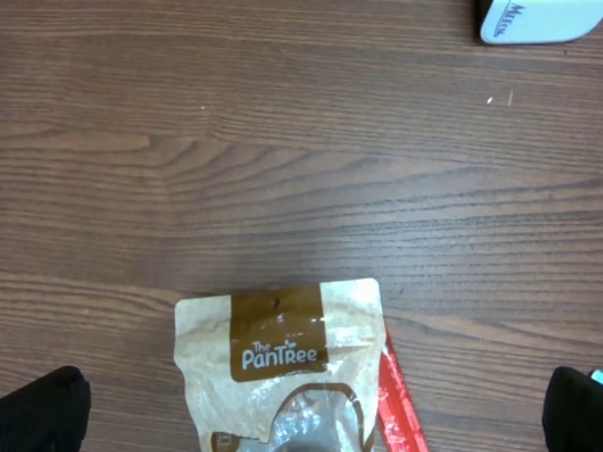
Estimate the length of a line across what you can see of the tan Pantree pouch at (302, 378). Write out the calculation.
Actual size ~ 14.2 cm
Opposite edges: (184, 378), (377, 378)
Size in the image = 377 - 184 = 193 px
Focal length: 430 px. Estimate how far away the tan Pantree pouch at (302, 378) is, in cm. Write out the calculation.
Distance = focal length * actual size / size in the image = 430 * 14.2 / 193 = 31.6 cm
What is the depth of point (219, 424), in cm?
31.5
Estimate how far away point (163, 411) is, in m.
0.33
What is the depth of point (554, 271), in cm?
33.2
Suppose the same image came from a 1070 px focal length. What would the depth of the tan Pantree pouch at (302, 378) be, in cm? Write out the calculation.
Distance = focal length * actual size / size in the image = 1070 * 14.2 / 193 = 78.7 cm
